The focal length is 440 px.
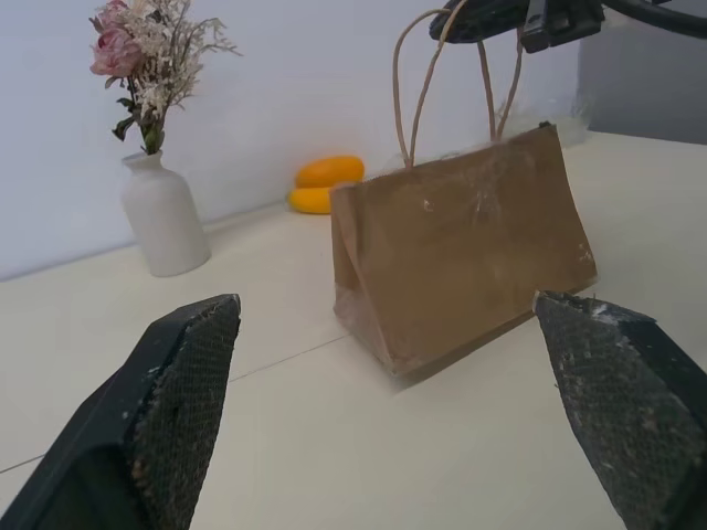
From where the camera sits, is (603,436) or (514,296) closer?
(603,436)

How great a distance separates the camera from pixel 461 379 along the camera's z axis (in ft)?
0.960

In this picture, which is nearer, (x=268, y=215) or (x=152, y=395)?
(x=152, y=395)

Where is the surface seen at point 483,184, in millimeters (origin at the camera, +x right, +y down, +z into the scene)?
(99, -64, 328)

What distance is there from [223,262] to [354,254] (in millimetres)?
308

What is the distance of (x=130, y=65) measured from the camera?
0.415 m

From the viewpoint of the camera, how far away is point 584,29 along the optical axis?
0.207 metres

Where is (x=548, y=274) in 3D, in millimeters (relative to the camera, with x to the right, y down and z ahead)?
(157, 4, 347)

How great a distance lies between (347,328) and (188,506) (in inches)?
11.42

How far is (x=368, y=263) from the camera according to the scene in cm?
28.0

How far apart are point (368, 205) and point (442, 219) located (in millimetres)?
58

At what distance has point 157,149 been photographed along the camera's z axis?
0.508 metres

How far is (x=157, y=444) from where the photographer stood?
0.062 metres

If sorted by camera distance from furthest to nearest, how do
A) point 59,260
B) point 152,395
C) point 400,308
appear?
point 59,260, point 400,308, point 152,395

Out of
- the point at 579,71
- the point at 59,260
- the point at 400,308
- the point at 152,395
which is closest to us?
the point at 152,395

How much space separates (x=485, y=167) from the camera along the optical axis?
13.00 inches

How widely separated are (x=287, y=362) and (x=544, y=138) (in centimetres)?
27.7

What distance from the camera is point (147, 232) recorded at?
1.670ft

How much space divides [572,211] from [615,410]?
1.096 ft

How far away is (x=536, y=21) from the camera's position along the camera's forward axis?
21.6 centimetres

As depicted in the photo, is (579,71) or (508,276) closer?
(508,276)

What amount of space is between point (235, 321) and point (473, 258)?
241 mm

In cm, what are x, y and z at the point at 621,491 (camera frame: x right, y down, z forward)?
(4.5, 3.7, 7.2)
